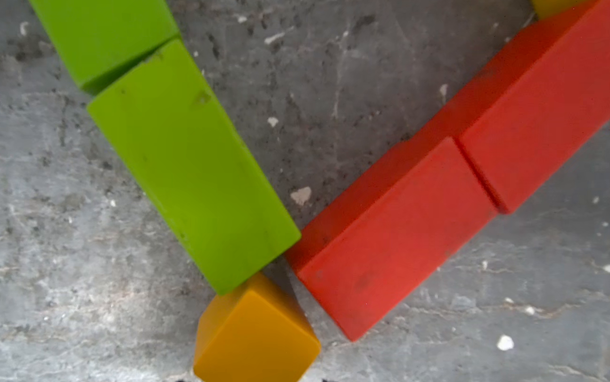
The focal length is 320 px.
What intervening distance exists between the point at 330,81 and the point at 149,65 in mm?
64

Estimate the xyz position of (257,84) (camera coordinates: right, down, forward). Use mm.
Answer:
(-18, -35, 114)

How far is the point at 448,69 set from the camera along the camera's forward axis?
13.0cm

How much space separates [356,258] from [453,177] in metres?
0.036

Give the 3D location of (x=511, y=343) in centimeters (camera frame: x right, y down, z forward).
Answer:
(9.0, 6.4, 15.0)

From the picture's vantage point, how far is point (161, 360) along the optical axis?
113mm

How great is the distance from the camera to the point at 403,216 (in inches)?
3.90

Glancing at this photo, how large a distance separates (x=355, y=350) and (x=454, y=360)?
46mm

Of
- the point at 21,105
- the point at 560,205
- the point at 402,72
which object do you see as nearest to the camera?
the point at 21,105

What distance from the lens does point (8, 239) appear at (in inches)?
3.82

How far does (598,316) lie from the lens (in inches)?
6.29

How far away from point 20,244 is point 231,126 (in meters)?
0.088

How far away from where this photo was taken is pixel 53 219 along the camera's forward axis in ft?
0.329

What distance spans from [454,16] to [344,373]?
0.136m

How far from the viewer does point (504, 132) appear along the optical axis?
0.104 m

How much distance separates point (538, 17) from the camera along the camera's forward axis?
0.135m

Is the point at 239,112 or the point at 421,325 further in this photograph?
the point at 421,325

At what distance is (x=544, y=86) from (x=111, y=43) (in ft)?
0.397

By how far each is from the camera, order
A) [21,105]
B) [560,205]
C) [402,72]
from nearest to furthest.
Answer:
[21,105]
[402,72]
[560,205]

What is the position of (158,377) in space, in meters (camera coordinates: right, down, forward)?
(-0.058, 0.068, 0.114)

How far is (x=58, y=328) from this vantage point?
103 mm

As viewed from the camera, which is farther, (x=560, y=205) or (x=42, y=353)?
(x=560, y=205)
